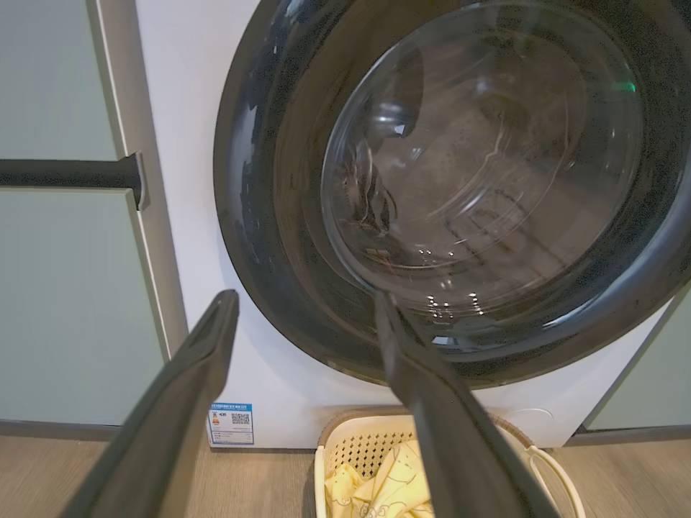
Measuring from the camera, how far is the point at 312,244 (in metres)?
0.344

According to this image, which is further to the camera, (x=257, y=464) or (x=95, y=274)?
(x=257, y=464)

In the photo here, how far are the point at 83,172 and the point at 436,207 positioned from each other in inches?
13.38

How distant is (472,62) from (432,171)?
0.315ft

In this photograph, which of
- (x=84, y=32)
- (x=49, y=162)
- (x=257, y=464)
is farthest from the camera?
(x=257, y=464)

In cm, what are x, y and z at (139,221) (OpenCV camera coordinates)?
(-20.5, -3.6, 33.0)

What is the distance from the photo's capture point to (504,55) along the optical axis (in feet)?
0.959

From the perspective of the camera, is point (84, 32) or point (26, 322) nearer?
point (84, 32)

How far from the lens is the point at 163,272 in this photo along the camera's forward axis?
37.1 cm

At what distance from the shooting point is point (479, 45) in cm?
28.6

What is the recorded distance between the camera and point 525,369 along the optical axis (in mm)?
416

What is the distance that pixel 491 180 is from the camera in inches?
13.97

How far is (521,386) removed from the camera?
19.92 inches

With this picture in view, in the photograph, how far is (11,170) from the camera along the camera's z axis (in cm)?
28.9

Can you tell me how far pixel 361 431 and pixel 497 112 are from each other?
419 mm

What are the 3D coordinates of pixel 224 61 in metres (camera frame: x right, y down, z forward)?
(-0.093, -0.152, 0.258)

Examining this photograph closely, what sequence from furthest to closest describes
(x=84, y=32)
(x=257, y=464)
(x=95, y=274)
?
(x=257, y=464), (x=95, y=274), (x=84, y=32)

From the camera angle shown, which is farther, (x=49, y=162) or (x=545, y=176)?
(x=545, y=176)

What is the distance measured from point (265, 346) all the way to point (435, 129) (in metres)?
0.303

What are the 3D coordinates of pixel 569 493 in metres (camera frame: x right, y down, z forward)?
(0.250, 0.262, 0.414)

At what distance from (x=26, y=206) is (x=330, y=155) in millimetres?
294

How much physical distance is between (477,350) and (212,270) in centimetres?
30.1

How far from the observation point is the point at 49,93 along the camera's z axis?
0.253 meters
